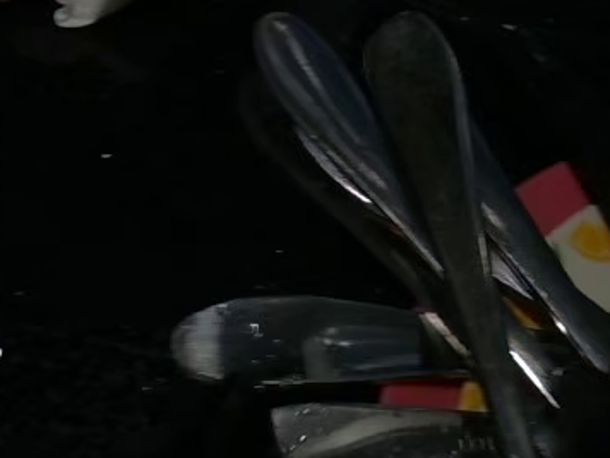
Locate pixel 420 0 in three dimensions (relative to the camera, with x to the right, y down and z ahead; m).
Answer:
(0.040, -0.078, 0.250)

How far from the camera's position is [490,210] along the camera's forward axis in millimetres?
135

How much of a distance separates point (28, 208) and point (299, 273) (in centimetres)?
6.7

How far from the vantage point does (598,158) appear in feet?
0.536

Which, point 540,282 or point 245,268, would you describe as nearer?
point 540,282

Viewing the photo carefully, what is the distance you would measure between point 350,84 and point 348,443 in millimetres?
73

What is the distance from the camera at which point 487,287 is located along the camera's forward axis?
121 mm

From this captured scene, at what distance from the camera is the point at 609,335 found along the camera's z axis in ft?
0.406

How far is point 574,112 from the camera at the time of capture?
0.582ft

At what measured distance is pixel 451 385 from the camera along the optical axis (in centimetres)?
12.2

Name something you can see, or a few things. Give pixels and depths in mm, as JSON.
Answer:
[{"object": "spoon handles", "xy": [436, 196], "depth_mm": 130}]

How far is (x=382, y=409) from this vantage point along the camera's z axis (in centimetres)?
11.6

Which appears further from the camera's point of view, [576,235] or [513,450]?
[576,235]

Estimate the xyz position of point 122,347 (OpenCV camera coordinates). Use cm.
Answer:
(-3.9, 2.5, 15.0)

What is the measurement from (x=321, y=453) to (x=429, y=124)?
65 mm

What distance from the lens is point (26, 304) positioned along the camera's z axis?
15.5 centimetres

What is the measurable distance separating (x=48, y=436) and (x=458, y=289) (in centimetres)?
8.3
